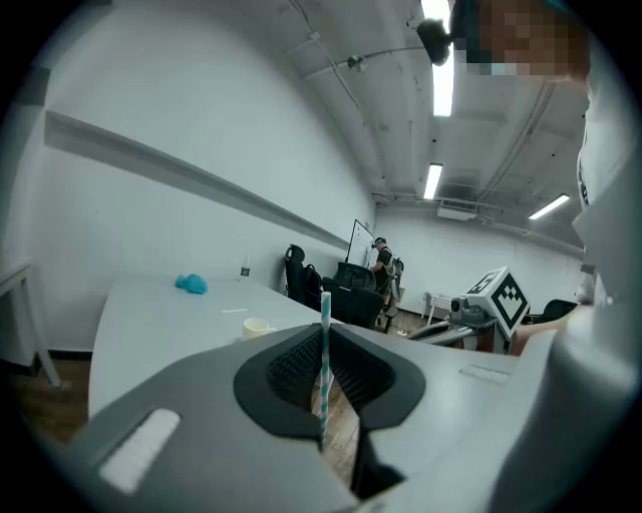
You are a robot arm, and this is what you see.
Find the depth of the point at (366, 193). Reply in plain English. The distance between the camera and the point at (366, 193) comes out to 3675 mm.
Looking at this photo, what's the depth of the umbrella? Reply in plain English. I can't spot any umbrella.
Give the pixel coordinates of a teal-and-white striped straw. (325, 346)
